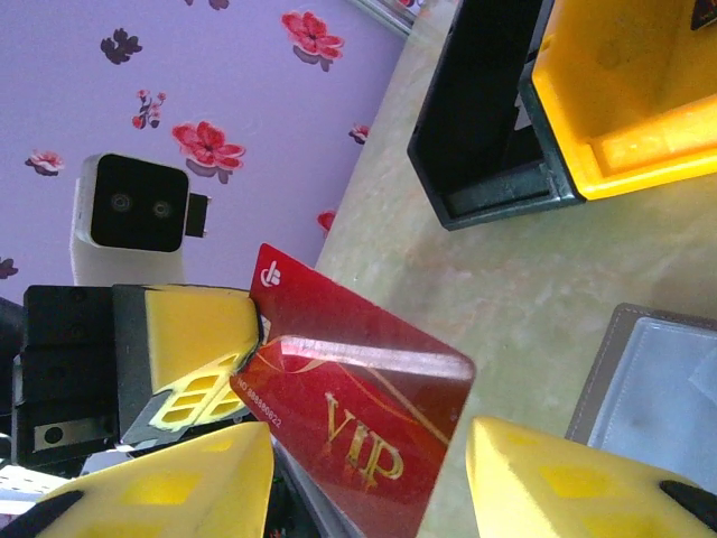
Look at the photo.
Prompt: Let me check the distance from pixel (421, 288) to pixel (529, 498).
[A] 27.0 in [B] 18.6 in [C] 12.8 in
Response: C

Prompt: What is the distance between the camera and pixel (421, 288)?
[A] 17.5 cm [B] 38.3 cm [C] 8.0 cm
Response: B

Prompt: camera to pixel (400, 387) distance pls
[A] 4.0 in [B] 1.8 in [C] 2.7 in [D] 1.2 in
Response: A

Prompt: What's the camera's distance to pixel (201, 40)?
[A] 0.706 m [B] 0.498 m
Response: A

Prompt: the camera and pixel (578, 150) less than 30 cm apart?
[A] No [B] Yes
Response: B

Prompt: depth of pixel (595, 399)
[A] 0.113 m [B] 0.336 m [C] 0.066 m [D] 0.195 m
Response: D

